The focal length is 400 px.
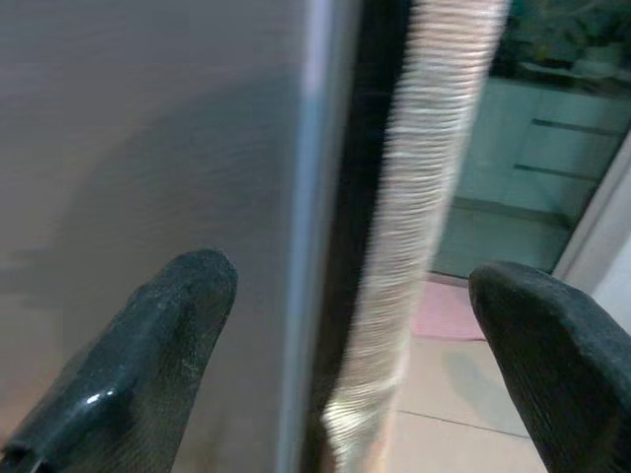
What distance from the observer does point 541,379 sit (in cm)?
7.2

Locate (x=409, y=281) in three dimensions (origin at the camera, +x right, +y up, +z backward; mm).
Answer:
(27, -12, -117)

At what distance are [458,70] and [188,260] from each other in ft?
0.250

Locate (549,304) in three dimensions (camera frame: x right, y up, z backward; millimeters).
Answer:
(42, -12, -72)

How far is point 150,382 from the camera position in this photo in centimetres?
6.1

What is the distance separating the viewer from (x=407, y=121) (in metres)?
0.095

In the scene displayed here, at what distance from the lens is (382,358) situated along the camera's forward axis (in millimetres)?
136

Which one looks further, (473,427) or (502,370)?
(473,427)

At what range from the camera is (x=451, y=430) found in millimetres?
949

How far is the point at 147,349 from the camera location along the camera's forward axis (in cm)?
6.1

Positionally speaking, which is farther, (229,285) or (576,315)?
(229,285)

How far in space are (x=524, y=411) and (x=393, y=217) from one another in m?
0.053

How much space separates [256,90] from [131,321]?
67mm

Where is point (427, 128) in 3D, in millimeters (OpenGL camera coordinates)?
(26, 27, -97)

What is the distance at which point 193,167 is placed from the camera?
10.9 centimetres

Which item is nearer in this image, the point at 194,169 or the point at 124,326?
the point at 124,326

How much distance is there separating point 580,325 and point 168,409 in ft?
0.230

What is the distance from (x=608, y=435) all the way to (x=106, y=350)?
0.075 meters

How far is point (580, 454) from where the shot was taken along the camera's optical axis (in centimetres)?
6.3

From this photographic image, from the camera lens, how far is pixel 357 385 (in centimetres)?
14.1

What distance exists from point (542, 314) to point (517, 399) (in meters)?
0.020

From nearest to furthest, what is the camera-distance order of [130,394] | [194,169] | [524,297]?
[130,394] → [524,297] → [194,169]

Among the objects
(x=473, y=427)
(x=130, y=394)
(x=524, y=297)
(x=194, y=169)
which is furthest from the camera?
(x=473, y=427)
